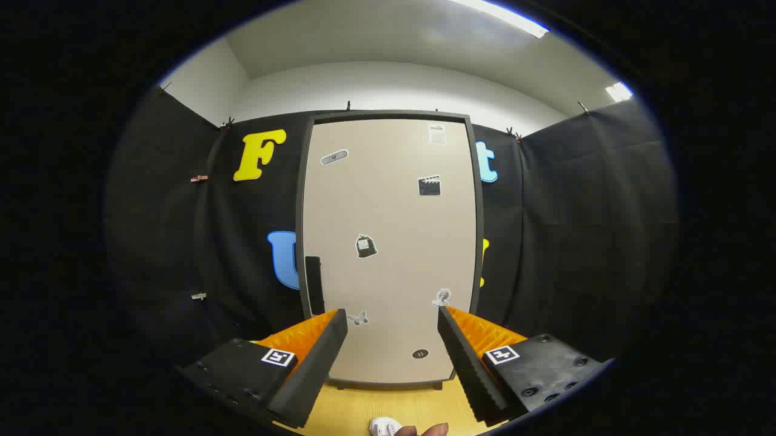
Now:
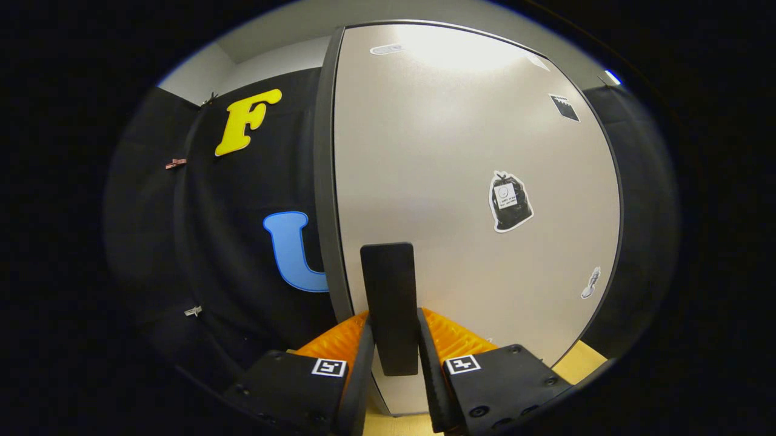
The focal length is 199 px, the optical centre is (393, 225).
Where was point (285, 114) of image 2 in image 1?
[288, 155]
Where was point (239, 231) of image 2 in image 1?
[249, 241]
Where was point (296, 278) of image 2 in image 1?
[288, 279]
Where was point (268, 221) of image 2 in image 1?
[271, 236]
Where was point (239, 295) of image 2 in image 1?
[241, 286]
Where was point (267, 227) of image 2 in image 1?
[269, 240]
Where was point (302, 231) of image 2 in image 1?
[294, 246]
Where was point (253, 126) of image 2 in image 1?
[264, 161]
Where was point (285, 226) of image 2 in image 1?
[282, 241]
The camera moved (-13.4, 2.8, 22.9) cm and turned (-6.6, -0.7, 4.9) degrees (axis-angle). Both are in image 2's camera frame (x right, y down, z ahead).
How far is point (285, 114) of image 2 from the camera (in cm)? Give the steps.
Match in image 1: (288, 155)
Lens distortion: too large to triangulate
Depth by eye ≈ 49.4 cm
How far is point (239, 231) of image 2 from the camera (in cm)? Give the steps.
Match in image 1: (249, 241)
Lens distortion: too large to triangulate
Depth by eye ≈ 49.0 cm
